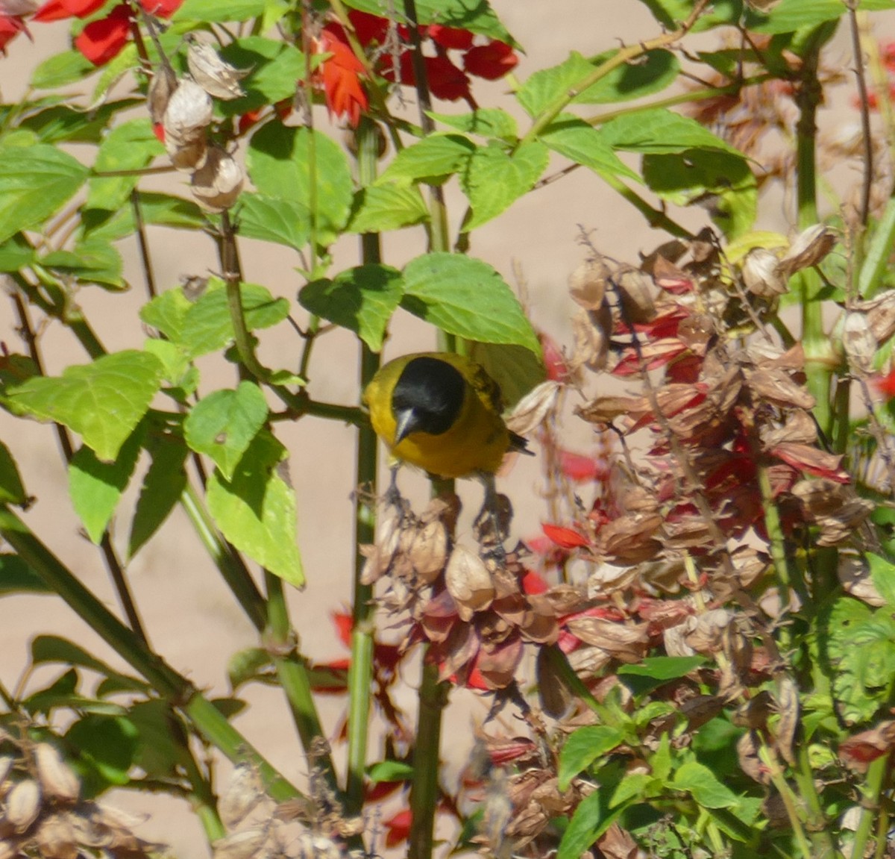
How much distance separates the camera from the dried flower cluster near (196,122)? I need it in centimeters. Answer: 53
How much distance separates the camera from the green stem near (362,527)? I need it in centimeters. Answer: 74
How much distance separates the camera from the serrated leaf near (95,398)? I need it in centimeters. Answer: 61
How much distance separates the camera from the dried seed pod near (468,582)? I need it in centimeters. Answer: 57
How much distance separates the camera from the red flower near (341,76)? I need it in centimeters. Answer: 68
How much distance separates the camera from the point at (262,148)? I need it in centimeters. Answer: 68
